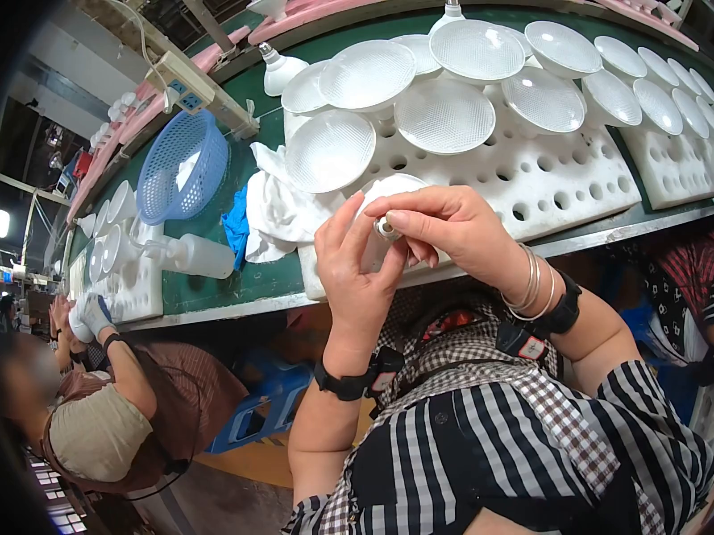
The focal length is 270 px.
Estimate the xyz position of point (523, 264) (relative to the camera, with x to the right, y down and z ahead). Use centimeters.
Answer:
(13.5, -0.2, 19.4)

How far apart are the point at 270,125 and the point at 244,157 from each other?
8.4 centimetres

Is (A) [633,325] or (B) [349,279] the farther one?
(A) [633,325]

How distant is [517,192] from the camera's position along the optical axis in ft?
1.025

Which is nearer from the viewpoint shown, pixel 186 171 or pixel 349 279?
pixel 349 279

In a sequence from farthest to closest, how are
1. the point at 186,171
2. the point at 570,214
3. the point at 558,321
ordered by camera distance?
the point at 186,171, the point at 570,214, the point at 558,321

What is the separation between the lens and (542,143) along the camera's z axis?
12.03 inches

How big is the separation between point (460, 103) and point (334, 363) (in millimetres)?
336

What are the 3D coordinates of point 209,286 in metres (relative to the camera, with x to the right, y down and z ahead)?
(-0.292, 0.037, 0.483)

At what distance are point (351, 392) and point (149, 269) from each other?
54.2cm

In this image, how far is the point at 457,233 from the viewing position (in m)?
0.188

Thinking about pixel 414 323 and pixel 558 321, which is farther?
pixel 414 323

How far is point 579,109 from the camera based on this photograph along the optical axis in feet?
0.711

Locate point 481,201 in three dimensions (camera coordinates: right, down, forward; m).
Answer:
(0.097, -0.053, 0.196)

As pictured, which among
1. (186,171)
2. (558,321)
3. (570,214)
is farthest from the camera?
(186,171)

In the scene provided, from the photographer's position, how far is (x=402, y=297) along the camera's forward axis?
671 millimetres

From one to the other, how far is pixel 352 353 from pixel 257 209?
24.1cm

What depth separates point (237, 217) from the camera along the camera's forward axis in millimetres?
445

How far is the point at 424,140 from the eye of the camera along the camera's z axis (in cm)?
26.9

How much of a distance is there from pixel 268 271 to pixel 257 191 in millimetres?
136

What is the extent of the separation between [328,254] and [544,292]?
0.204 metres

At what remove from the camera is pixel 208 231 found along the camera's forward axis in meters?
0.495

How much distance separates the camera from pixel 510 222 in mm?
307
